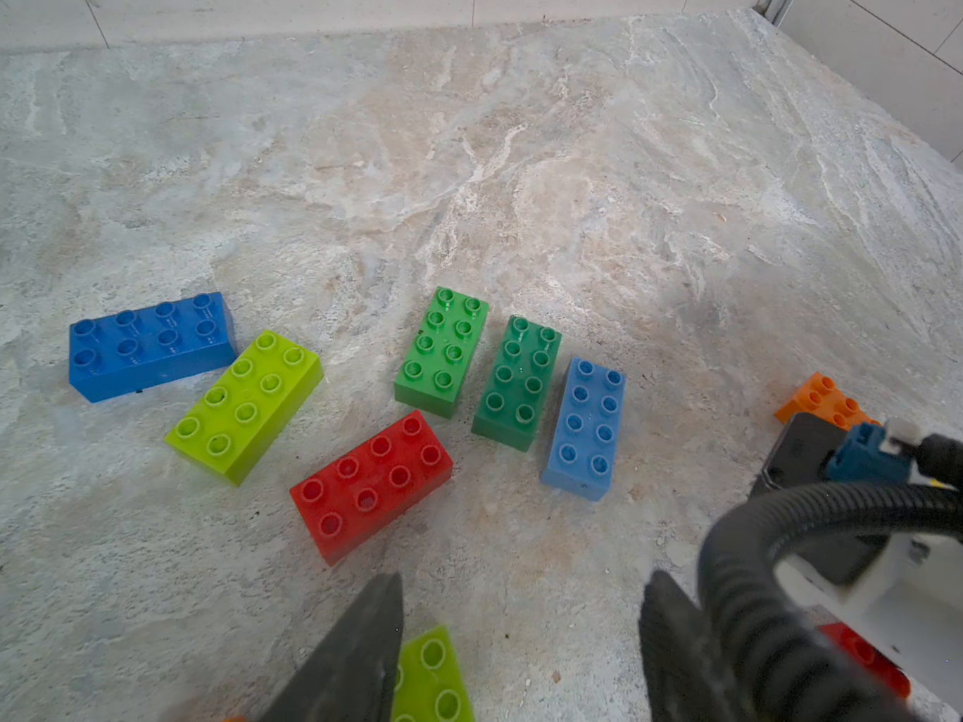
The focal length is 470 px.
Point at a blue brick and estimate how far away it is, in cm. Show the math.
Position in the image: (168, 342)
Edge pixels: (140, 308), (157, 384)
Size in pixels = sqrt((157 - 140)**2 + (384 - 308)**2) = 78 px
Actual size ~ 3.5 cm
Depth = focal length * actual size / size in pixels = 470 * 3.5 / 78 = 21.1 cm
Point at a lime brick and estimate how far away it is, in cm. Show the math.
Position in the image: (248, 407)
Edge pixels: (219, 380), (281, 430)
Size in pixels = sqrt((281 - 219)**2 + (430 - 380)**2) = 80 px
Actual size ~ 3.5 cm
Depth = focal length * actual size / size in pixels = 470 * 3.5 / 80 = 20.6 cm
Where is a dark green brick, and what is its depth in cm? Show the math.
Position in the image: (506, 421)
Edge pixels: (499, 441), (540, 326)
Size in pixels = sqrt((540 - 499)**2 + (441 - 326)**2) = 122 px
Actual size ~ 6.2 cm
Depth = focal length * actual size / size in pixels = 470 * 6.2 / 122 = 23.9 cm
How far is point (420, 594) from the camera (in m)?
0.199
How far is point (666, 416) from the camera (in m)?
0.266
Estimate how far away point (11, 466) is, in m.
0.199
